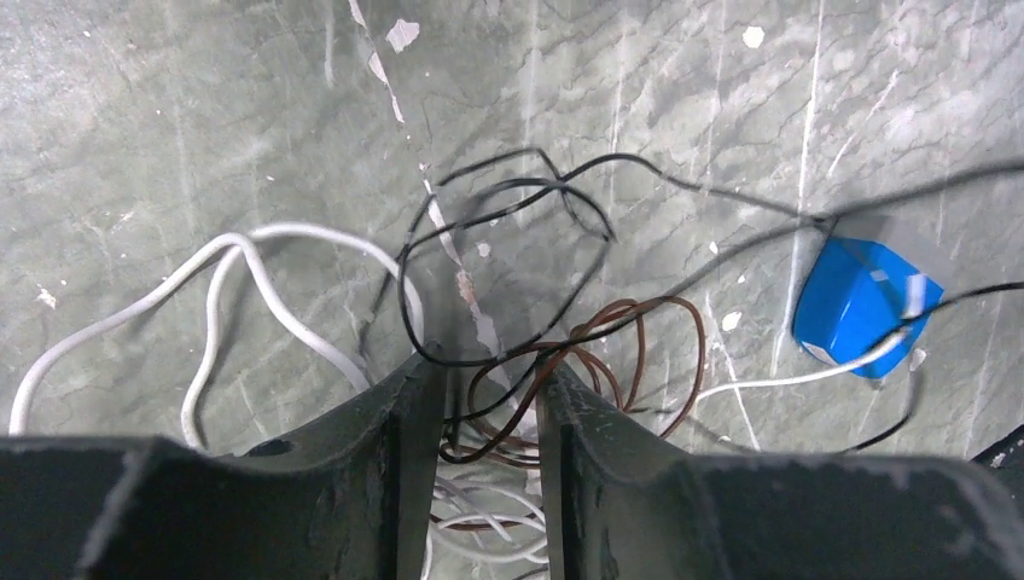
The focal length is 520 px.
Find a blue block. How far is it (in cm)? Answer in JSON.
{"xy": [851, 302], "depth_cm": 17.6}
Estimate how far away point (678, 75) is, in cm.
16.0
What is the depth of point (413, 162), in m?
0.140
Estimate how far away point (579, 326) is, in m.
0.167
